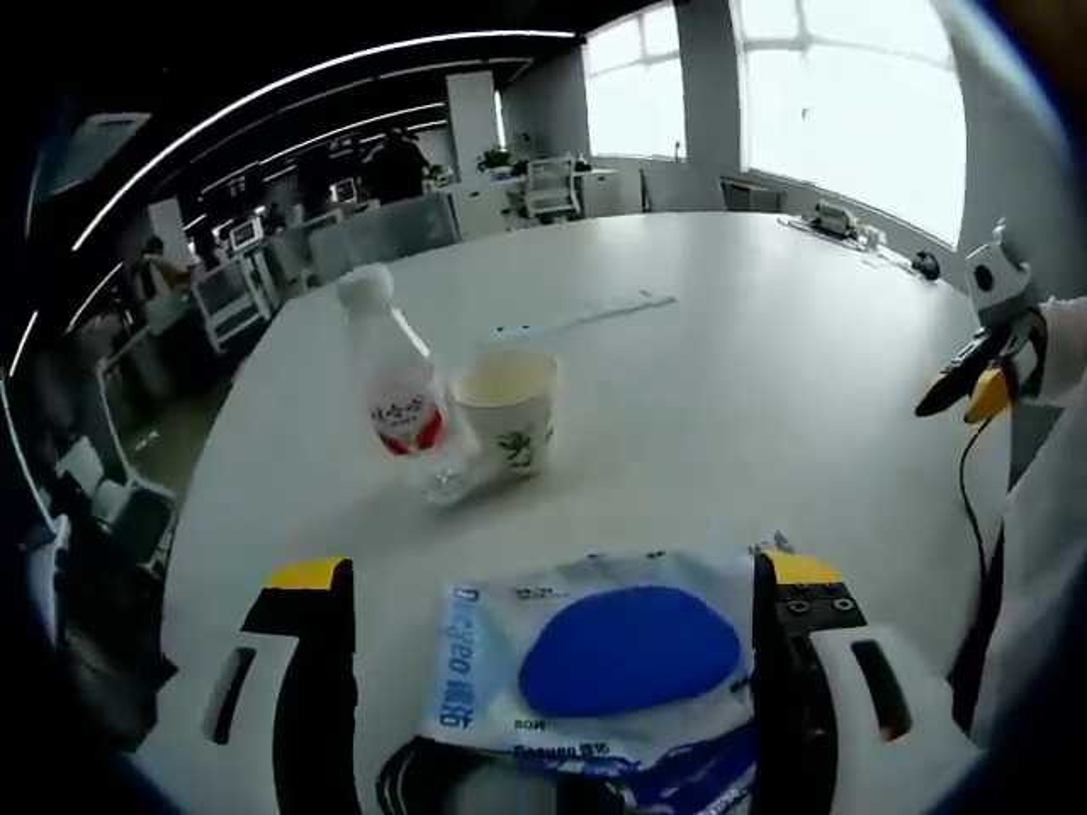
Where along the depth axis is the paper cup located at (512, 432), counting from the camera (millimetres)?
235
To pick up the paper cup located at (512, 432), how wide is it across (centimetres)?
6.4
